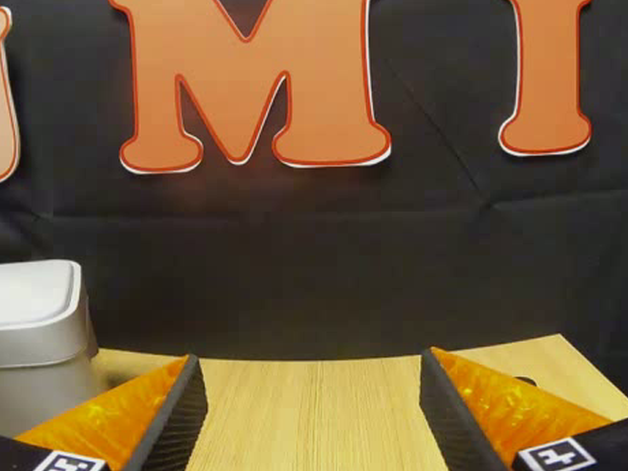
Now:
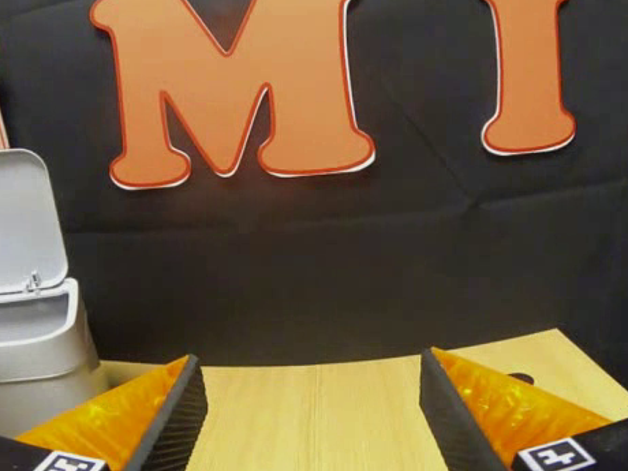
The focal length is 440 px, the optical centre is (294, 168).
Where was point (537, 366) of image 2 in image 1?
[539, 369]
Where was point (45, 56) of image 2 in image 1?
[60, 36]
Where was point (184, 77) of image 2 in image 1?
[202, 61]
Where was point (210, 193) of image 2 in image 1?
[222, 180]
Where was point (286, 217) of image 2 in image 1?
[297, 209]
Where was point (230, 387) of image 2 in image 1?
[230, 381]
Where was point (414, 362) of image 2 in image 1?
[415, 361]
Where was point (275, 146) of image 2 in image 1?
[290, 136]
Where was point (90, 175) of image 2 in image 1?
[99, 158]
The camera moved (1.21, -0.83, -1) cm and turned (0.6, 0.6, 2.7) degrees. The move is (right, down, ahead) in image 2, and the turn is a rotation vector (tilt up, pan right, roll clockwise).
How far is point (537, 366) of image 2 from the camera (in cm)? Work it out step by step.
Match in image 1: (539, 369)
Lens distortion: too large to triangulate
Depth by eye ≈ 58.5 cm
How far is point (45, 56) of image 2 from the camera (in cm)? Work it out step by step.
Match in image 1: (60, 36)
Lens distortion: too large to triangulate
Depth by eye ≈ 58.5 cm
